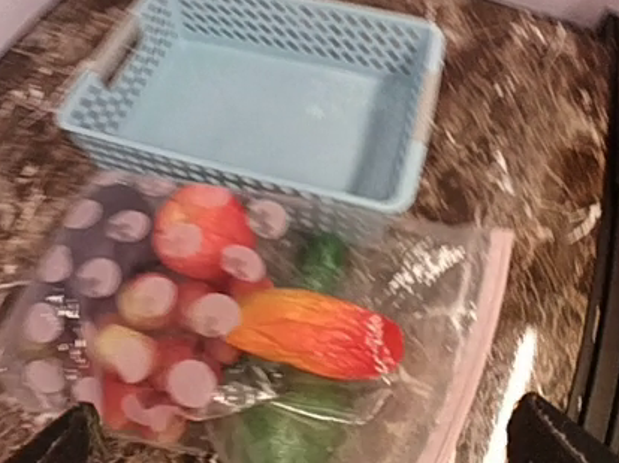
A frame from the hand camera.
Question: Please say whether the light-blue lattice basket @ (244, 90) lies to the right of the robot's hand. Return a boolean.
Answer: False

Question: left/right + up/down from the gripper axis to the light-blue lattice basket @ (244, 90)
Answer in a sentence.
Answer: It's 0.058 m left and 0.058 m down.

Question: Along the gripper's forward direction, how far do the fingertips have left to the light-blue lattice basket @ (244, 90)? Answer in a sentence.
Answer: I'd say 0.439 m.

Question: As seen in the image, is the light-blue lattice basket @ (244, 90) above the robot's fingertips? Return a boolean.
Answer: True.

